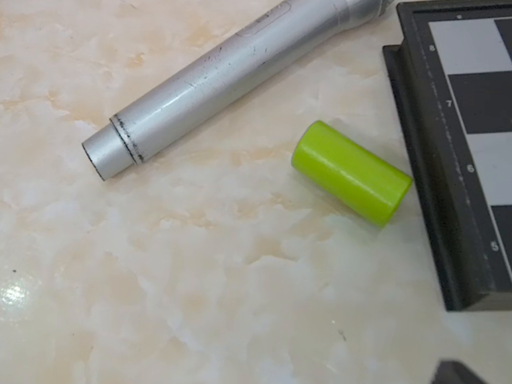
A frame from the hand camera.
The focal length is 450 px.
If the arm swaps the places of the green cylinder located at <349, 172> and the silver microphone, which way does the green cylinder located at <349, 172> travel in the image, left or right?
[A] left
[B] right
[A]
Would the centre of the photo get closer to the green cylinder located at <349, 172> if the green cylinder located at <349, 172> were nudged slightly rightward?
[A] no
[B] yes
[A]
If you pan a magnifier upward starting at the photo's bottom edge, which of the silver microphone or the green cylinder located at <349, 172> does it pass over first?
[A] the silver microphone
[B] the green cylinder
[B]
